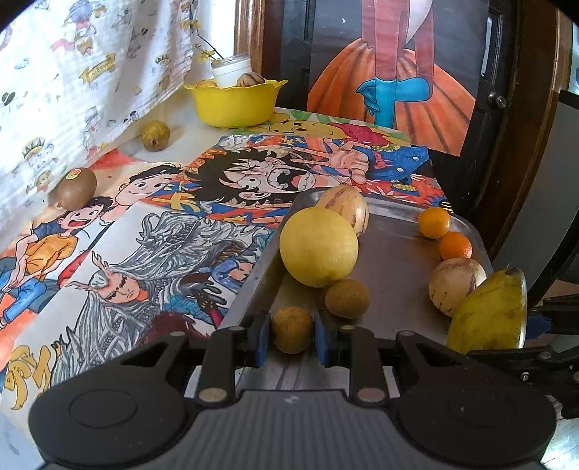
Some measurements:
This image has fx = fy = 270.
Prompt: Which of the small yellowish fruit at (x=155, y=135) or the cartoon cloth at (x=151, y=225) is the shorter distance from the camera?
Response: The cartoon cloth

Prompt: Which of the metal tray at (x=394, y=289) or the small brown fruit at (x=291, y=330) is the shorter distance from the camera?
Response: The small brown fruit

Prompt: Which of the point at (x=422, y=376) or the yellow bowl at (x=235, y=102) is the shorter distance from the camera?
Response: The point at (x=422, y=376)

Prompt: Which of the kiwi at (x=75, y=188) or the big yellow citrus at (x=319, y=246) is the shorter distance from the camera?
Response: The big yellow citrus

